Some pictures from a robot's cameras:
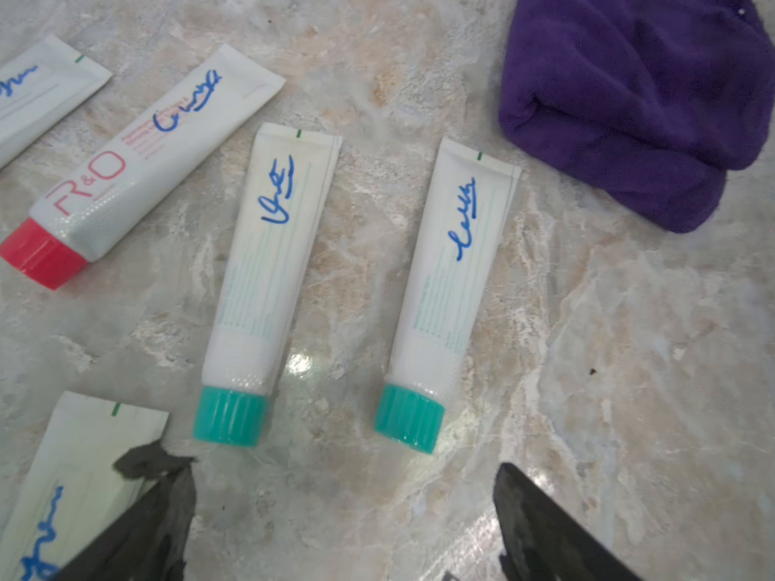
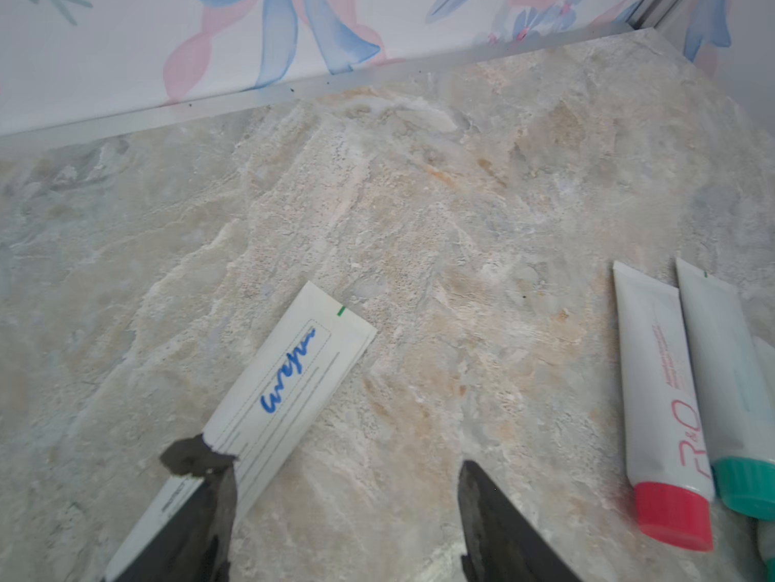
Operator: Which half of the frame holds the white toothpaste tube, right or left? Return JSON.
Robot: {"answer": "right"}
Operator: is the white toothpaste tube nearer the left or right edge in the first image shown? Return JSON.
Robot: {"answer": "left"}
